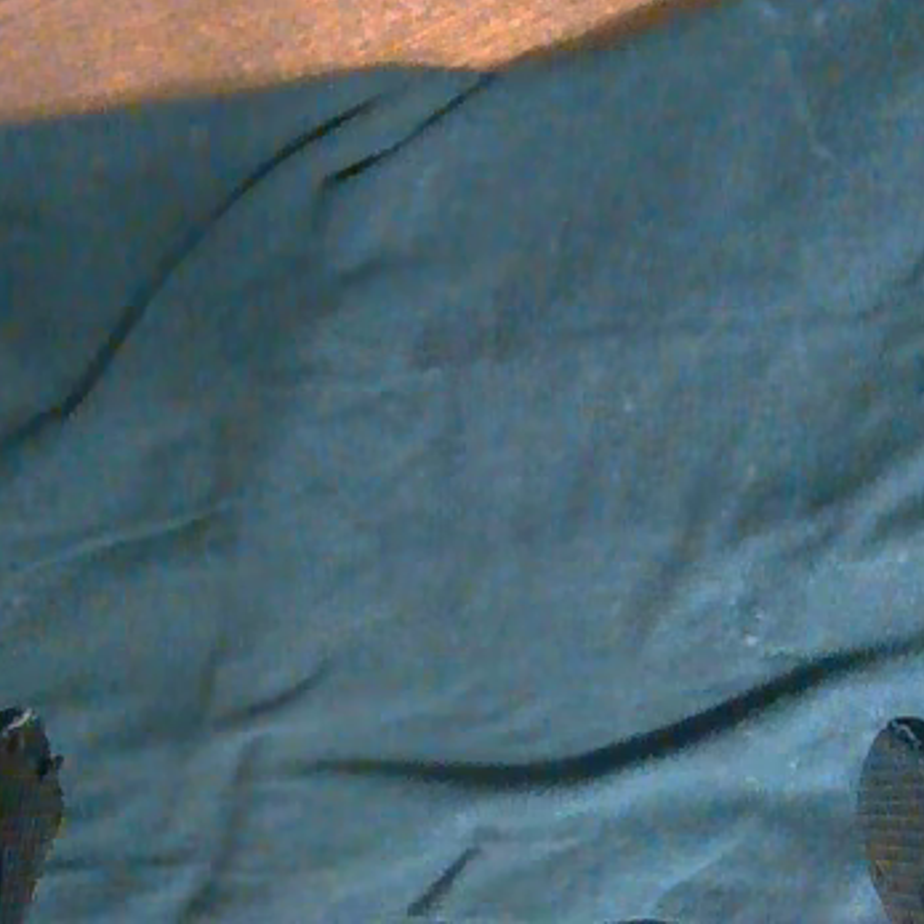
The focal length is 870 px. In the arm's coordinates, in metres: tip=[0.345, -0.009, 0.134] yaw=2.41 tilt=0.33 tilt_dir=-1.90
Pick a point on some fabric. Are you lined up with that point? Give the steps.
Fabric: at (469, 443)
Where the gripper would land: (530, 503)
Gap right in the picture ~ -0.018 m
Gap up in the picture ~ 0.017 m
Picture right, in the arm's axes = (cos(yaw), sin(yaw)) = (cos(2.41), sin(2.41)) = (-0.744, 0.668)
Picture up, in the arm's axes = (-sin(yaw), cos(yaw)) = (-0.668, -0.744)
Move = gap right * picture right + gap up * picture up = -0.018 * (-0.744, 0.668) + 0.017 * (-0.668, -0.744) = (0.002, -0.025) m
New position = tip + move = (0.345, -0.009) + (0.002, -0.025) = (0.347, -0.034) m
Distance to move = sqrt(0.002**2 + (-0.025)**2) = 0.025 m
Lined up (within 0.02 m)? 0.025 >= 0.02, so no
